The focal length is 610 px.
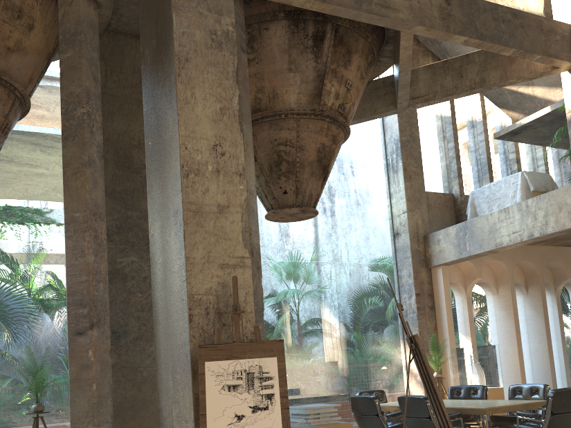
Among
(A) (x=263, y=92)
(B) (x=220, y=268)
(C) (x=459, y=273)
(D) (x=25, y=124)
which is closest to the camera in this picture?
(B) (x=220, y=268)

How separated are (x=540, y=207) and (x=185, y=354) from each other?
7.90 metres

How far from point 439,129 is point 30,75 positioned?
47.7 m

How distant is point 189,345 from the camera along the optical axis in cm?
501

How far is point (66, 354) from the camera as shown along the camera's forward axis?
37.5 metres

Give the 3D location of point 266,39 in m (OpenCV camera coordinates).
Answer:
(-0.27, -2.34, 8.65)

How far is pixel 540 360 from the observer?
46.0ft

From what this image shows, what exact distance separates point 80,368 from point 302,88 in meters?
4.92

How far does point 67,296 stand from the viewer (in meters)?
6.19

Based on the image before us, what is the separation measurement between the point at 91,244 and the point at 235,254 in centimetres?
178

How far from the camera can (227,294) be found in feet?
17.4

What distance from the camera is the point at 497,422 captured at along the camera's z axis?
8.06 meters

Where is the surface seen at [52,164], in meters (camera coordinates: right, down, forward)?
(-17.41, -3.69, 45.76)

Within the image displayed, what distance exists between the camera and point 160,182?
5.95 metres

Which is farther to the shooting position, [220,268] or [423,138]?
[423,138]

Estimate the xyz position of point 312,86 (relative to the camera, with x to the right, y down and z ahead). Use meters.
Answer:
(0.37, -1.75, 8.84)

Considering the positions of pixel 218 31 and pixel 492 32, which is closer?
pixel 218 31

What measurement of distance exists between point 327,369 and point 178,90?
4916cm

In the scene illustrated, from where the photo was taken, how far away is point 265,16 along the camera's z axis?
859cm

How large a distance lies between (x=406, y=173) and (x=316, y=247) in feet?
124

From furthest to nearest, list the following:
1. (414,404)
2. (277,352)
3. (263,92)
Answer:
(263,92)
(414,404)
(277,352)

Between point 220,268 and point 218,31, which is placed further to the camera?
point 218,31

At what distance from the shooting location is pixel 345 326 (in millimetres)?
51663
